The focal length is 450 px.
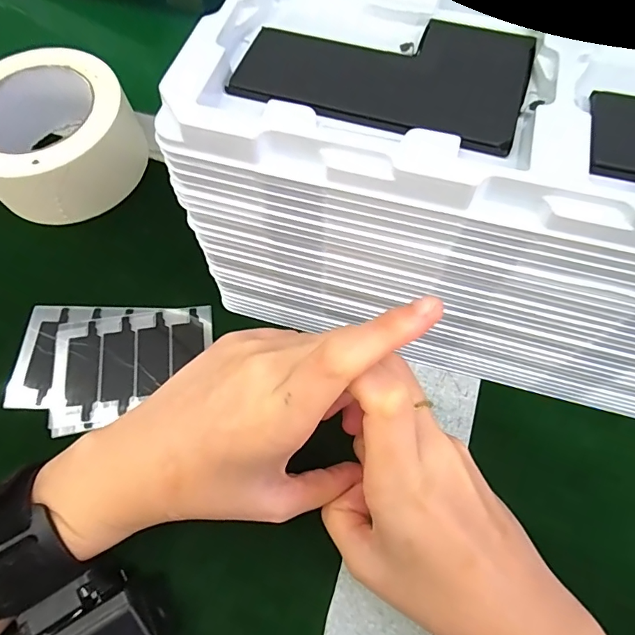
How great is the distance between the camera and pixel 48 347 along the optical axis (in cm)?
27.4

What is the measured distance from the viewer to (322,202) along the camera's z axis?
0.546ft

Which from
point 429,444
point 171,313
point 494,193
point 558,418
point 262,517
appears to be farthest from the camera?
point 171,313

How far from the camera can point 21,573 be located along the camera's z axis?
0.568 feet

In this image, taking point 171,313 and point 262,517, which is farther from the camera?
point 171,313

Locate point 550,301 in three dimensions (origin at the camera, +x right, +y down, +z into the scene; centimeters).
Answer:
(9.5, -0.7, 18.2)

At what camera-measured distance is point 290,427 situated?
16.1cm

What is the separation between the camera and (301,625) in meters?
0.214

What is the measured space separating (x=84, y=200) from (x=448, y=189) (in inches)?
10.04

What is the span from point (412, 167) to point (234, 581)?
0.679ft

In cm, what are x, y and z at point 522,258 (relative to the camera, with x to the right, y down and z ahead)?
(7.5, -2.1, 16.3)

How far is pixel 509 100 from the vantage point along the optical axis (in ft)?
0.541

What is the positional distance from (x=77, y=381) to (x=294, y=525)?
5.92 inches

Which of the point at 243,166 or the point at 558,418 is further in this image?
the point at 558,418

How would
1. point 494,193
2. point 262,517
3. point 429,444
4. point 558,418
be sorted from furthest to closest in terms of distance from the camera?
1. point 558,418
2. point 262,517
3. point 429,444
4. point 494,193

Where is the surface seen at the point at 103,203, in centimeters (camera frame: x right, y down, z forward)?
(-14.8, -7.9, 31.0)

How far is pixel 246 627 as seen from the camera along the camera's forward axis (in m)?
0.214

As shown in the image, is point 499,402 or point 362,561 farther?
point 499,402

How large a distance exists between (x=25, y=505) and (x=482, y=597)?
0.178 metres

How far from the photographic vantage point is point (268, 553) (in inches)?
8.84

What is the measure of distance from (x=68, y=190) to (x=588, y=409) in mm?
343

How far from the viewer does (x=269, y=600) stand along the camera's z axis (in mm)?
218

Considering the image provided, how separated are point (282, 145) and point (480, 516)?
6.10 inches
